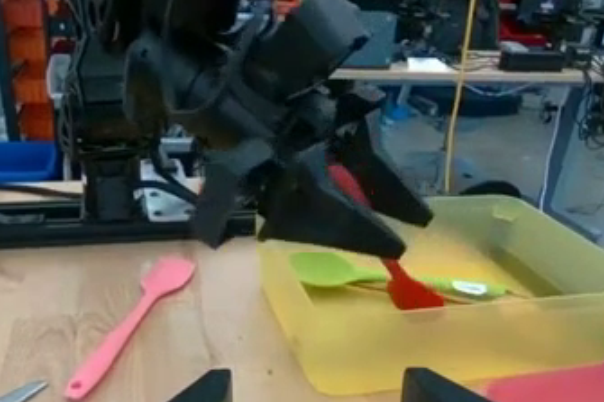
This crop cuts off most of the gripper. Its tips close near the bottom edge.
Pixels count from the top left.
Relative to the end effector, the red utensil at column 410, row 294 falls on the right.
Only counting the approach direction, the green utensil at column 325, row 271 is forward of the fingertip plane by 373 millimeters.
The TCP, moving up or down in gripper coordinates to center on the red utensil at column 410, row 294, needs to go 114 millimeters down.
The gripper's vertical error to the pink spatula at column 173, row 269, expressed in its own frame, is 109 millimeters down.
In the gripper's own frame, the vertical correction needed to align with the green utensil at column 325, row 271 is 104 millimeters down.
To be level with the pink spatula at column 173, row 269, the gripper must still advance 395 millimeters.
